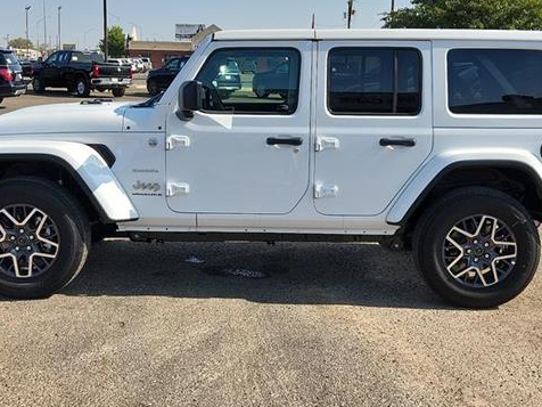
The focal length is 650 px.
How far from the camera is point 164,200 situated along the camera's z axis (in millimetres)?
4670

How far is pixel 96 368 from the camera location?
369 cm

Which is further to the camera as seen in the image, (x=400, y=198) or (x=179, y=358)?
(x=400, y=198)

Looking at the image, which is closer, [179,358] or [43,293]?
[179,358]

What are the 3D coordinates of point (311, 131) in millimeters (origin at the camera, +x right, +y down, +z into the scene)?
(283, -504, 4584)

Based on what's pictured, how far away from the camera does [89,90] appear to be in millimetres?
26013

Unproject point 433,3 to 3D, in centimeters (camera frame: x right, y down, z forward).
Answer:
(679, -834, 2727)

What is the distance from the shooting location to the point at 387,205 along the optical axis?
4666 millimetres

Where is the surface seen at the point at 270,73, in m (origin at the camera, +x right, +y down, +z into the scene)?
(0.00, -0.92, 4.63)

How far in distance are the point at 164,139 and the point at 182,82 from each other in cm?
42

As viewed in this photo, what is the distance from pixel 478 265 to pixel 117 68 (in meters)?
22.6

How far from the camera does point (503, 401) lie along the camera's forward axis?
11.4 feet

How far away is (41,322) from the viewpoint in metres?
4.32

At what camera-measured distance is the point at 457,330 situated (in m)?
4.38

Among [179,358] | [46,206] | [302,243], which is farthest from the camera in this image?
[302,243]

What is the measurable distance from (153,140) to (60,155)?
645 mm

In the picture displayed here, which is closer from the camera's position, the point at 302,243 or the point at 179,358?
the point at 179,358

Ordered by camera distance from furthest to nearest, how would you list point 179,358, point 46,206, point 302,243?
point 302,243
point 46,206
point 179,358

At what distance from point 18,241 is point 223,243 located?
6.92 feet

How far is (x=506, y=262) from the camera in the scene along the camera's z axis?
4.68 meters

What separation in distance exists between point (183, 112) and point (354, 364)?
6.74ft

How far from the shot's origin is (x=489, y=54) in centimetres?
460

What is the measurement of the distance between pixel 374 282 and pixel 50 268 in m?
2.49
